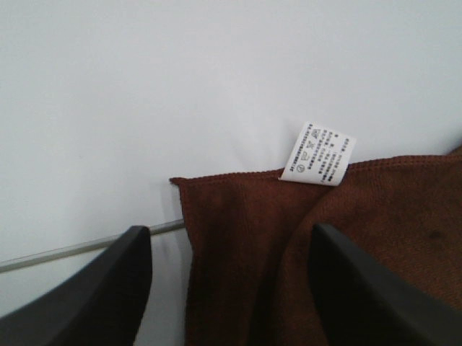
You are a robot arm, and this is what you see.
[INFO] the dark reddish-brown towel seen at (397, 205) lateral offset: right 9.1 cm
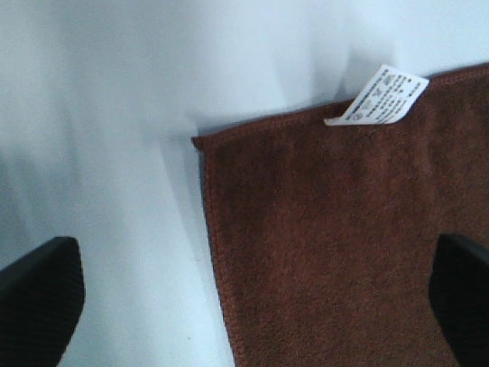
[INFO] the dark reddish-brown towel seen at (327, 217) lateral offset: right 3.0 cm
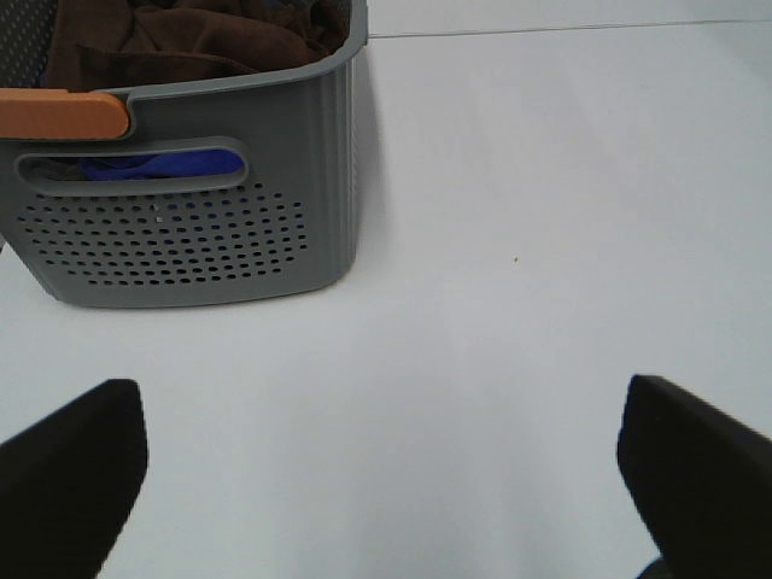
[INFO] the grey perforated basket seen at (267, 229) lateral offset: left 7.1 cm
